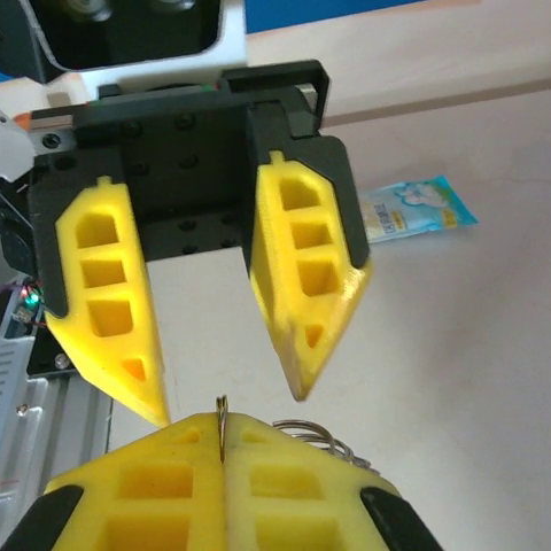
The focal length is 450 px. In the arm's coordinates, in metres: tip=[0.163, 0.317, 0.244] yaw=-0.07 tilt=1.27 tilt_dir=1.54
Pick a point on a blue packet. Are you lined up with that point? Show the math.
Blue packet: pixel (403, 209)
Where the gripper would land if lowered straight down: below the picture
Gap right in the picture ~ 0.161 m
Gap up in the picture ~ 0.336 m
Picture right, in the arm's axes = (cos(yaw), sin(yaw)) = (cos(-0.07), sin(-0.07)) = (0.998, -0.070)
Picture up, in the arm's axes = (-sin(yaw), cos(yaw)) = (0.070, 0.998)
Move = gap right * picture right + gap up * picture up = 0.161 * (0.998, -0.070) + 0.336 * (0.070, 0.998) = (0.184, 0.324) m
Target = tip + move = (0.163, 0.317) + (0.184, 0.324) = (0.347, 0.641) m
Length of the move = sqrt(0.184**2 + 0.324**2) = 0.373 m
Lined up (within 0.02 m)? 0.373 >= 0.02, so no
